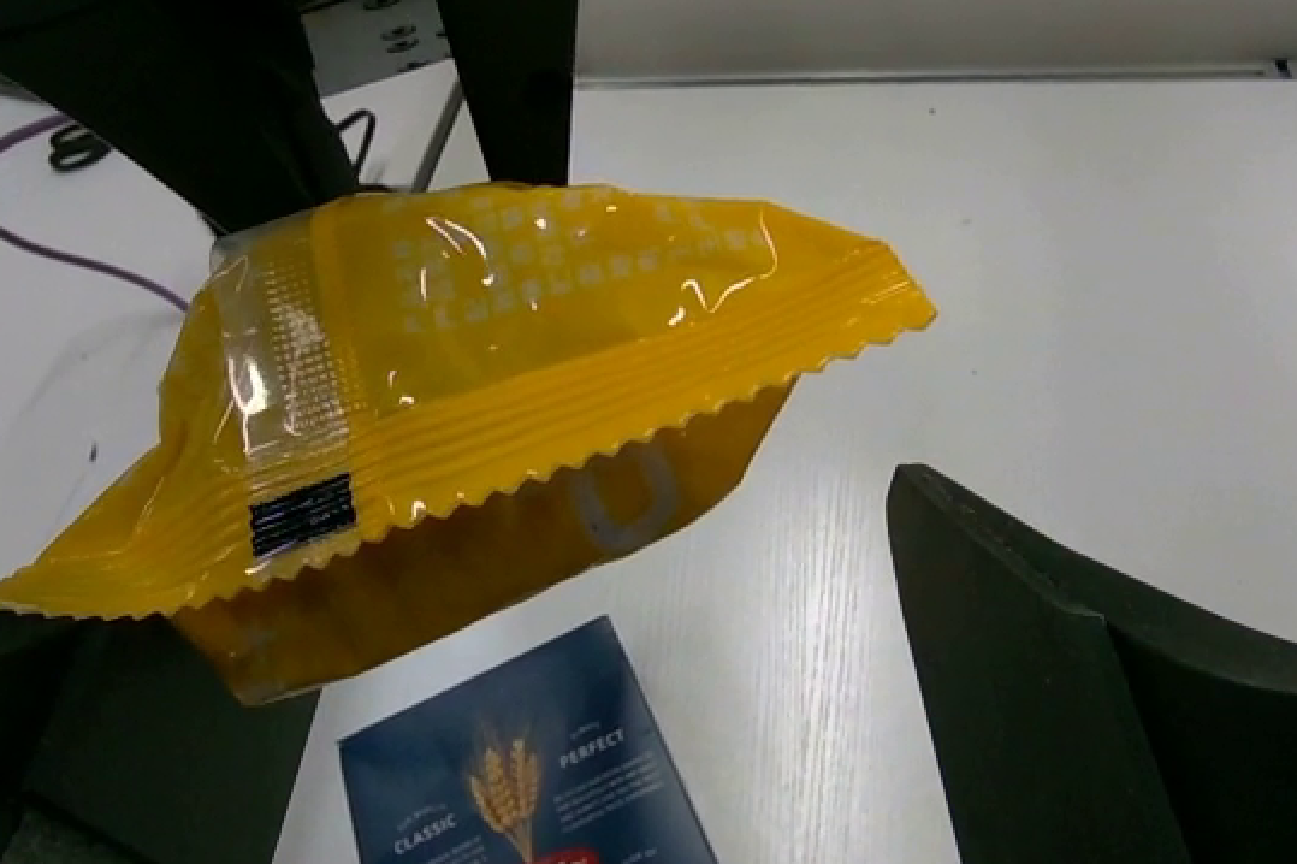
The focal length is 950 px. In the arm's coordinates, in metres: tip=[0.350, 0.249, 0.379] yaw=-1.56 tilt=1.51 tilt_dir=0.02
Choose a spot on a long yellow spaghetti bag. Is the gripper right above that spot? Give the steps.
Long yellow spaghetti bag: pixel (448, 400)
Where the gripper would land: (715, 840)
Gap right in the picture ≈ -0.010 m
Gap up in the picture ≈ -0.020 m (measured in the arm's xy plane; from this camera angle, the point appears above the landing spot)
Picture right, in the arm's axes = (cos(yaw), sin(yaw)) = (cos(-1.56), sin(-1.56)) = (0.011, -1.000)
Picture up, in the arm's axes = (-sin(yaw), cos(yaw)) = (1.000, 0.011)
Move = gap right × picture right + gap up × picture up = -0.010 × (0.011, -1.000) + (-0.020) × (1.000, 0.011) = (-0.020, 0.010) m
Goal = tip + move = (0.350, 0.249) + (-0.020, 0.010) = (0.330, 0.259) m
Distance to move = √((-0.020)² + 0.010²) = 0.022 m
Lined up (within 0.02 m)? 0.022 ≥ 0.02, so no
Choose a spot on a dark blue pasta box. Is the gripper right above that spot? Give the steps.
Dark blue pasta box: pixel (523, 814)
Where the gripper would land: (715, 840)
Gap right in the picture ≈ -0.082 m
Gap up in the picture ≈ 0.011 m
Picture right, in the arm's axes = (cos(yaw), sin(yaw)) = (cos(-1.56), sin(-1.56)) = (0.011, -1.000)
Picture up, in the arm's axes = (-sin(yaw), cos(yaw)) = (1.000, 0.011)
Move = gap right × picture right + gap up × picture up = -0.082 × (0.011, -1.000) + 0.011 × (1.000, 0.011) = (0.010, 0.082) m
Goal = tip + move = (0.350, 0.249) + (0.010, 0.082) = (0.360, 0.331) m
Distance to move = √(0.010² + 0.082²) = 0.083 m
Lined up (within 0.02 m)? 0.083 ≥ 0.02, so no
